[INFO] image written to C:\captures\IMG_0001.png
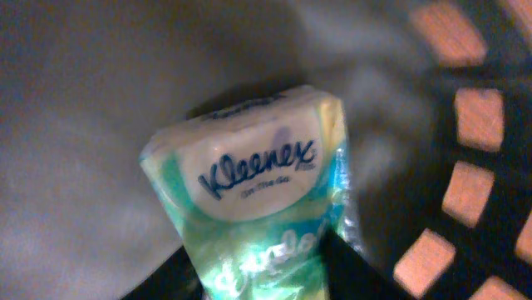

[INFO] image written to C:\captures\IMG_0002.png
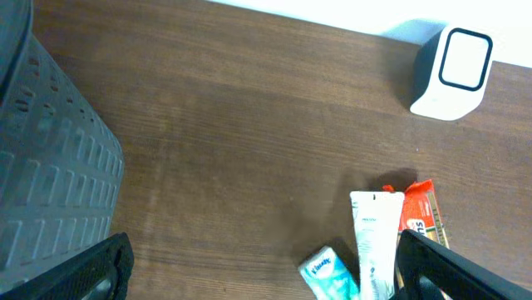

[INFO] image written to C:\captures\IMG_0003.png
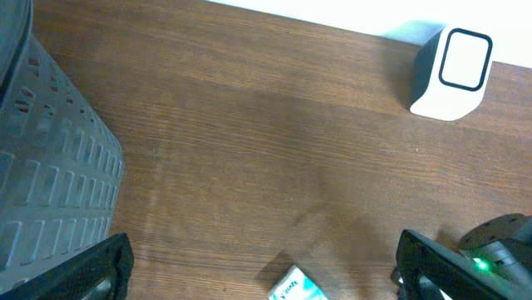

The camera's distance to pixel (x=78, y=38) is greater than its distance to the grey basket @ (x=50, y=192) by nine inches.
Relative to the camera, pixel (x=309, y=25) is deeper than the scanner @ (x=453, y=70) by three inches.
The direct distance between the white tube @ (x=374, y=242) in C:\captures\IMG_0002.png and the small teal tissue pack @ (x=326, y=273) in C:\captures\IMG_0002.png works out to three inches.
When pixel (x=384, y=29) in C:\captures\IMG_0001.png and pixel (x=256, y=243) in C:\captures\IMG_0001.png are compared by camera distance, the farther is pixel (x=384, y=29) in C:\captures\IMG_0001.png.
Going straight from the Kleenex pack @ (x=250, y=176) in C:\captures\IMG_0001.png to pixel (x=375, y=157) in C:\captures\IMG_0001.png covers three inches.
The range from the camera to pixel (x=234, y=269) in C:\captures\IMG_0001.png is three inches.
